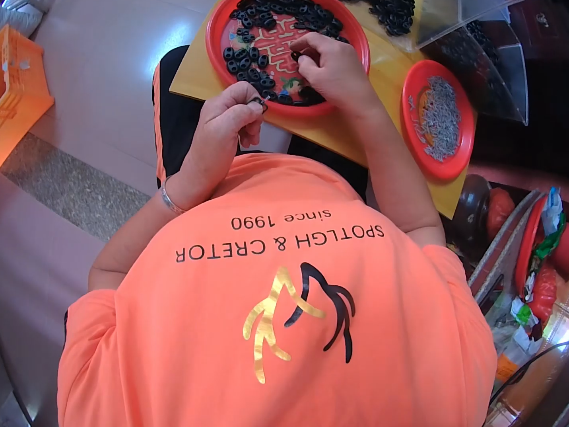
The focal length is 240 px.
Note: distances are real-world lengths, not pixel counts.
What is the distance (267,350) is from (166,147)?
1.212 ft

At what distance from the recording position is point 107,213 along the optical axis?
0.765 meters

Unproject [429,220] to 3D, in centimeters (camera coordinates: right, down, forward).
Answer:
(20.1, 0.7, 29.5)

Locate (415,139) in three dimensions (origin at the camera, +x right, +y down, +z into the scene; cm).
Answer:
(23.8, -13.6, 38.4)

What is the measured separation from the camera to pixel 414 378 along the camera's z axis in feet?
0.395

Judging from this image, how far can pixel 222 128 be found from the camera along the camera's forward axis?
0.202 meters

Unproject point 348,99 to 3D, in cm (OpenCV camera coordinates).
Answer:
(7.5, -13.2, 25.5)

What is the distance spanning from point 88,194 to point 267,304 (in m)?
0.961

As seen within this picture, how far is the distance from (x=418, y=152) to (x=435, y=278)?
0.964ft

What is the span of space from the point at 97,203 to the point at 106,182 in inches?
3.80

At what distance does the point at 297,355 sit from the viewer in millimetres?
125

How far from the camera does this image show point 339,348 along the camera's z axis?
140 mm

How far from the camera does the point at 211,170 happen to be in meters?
0.226

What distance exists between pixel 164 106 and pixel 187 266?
33.2 cm

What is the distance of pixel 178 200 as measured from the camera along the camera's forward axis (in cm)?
23.9

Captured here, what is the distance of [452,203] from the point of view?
0.449 metres

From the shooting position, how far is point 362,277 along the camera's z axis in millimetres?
169
